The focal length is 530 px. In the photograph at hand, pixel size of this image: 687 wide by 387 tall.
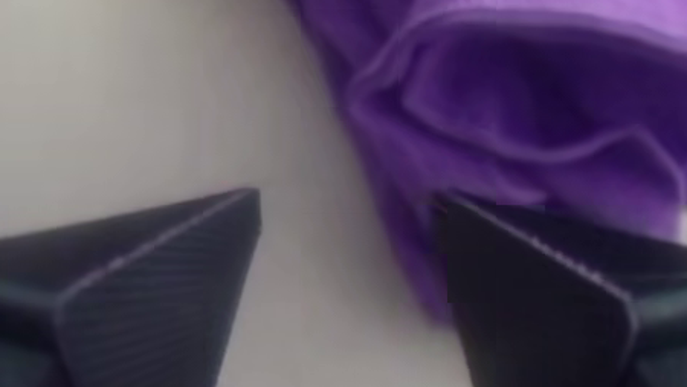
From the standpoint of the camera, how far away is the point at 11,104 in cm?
29.8

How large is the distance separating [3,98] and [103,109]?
0.342 feet

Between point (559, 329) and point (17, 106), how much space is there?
34.2cm

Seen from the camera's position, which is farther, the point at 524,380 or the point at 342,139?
the point at 342,139

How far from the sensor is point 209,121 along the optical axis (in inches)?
9.64

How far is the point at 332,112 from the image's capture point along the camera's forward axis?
0.223m

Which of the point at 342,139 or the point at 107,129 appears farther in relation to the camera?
the point at 107,129

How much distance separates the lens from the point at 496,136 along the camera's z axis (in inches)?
4.48

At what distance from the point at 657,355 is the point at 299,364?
23.2cm

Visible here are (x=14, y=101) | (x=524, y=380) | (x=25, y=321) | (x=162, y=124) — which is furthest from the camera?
(x=14, y=101)

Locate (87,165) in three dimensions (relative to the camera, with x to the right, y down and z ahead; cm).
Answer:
(-14.8, -1.0, 28.0)

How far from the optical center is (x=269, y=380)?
0.881ft

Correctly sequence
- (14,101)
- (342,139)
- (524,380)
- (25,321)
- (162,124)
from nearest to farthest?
(25,321) < (524,380) < (342,139) < (162,124) < (14,101)

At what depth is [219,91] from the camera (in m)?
0.240

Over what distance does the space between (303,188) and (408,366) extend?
9.8cm

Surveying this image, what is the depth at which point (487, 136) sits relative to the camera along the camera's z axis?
0.373ft

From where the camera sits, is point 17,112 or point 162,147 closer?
point 162,147

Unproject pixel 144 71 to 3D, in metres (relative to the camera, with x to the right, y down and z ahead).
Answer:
(-0.103, -0.059, 0.252)

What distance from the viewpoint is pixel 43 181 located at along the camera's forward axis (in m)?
0.298

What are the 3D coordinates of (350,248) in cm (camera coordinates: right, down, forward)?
(0.3, 2.5, 23.5)

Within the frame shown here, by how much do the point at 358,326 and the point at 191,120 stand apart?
12.7 cm

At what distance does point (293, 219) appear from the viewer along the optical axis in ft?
0.793

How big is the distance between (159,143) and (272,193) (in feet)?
0.223
